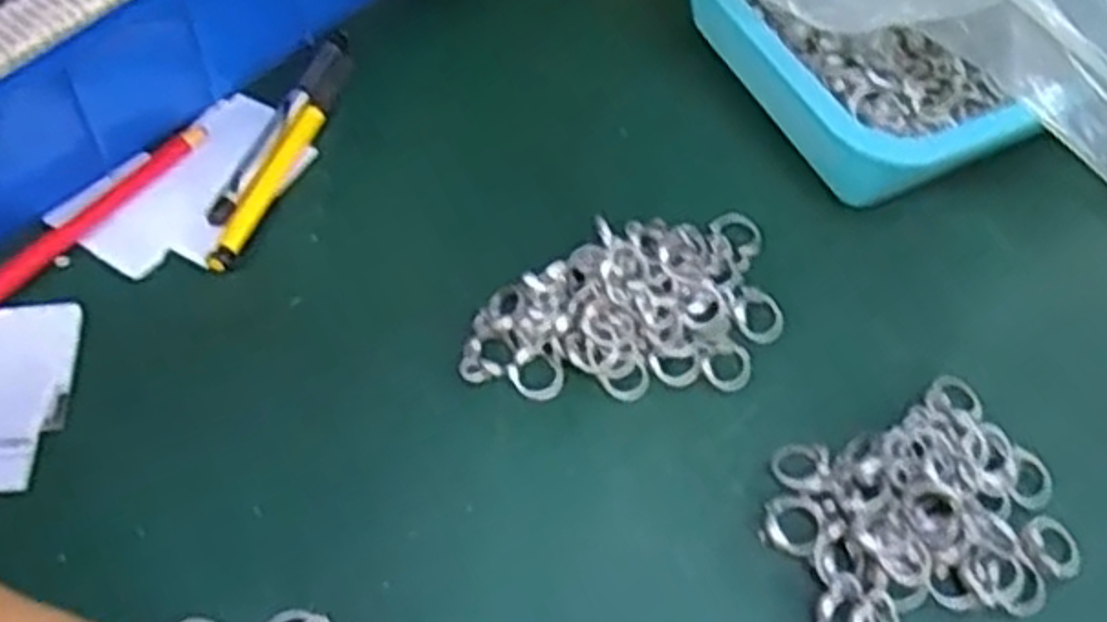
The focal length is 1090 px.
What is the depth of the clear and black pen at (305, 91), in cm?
49.1
